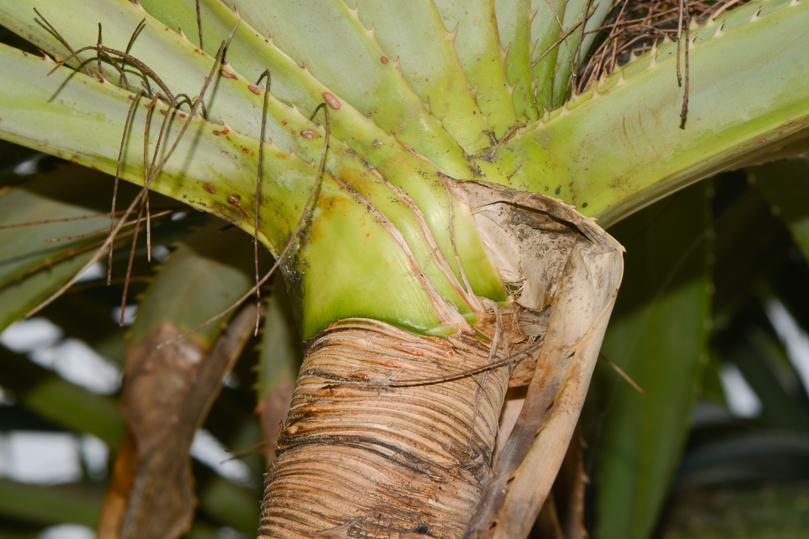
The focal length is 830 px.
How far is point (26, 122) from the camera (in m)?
0.26
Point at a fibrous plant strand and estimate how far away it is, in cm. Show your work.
Pixel: (144, 189)
Endpoints: (30, 315), (236, 23)
Size in pixels = sqrt((236 - 30)^2 + (315 - 23)^2) = 357 px
True size ≈ 11.0 cm
Distance = focal length * true size / size in pixels = 830 * 11.0 / 357 = 25.6 cm
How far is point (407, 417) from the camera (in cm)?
24.4
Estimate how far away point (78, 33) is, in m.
0.27
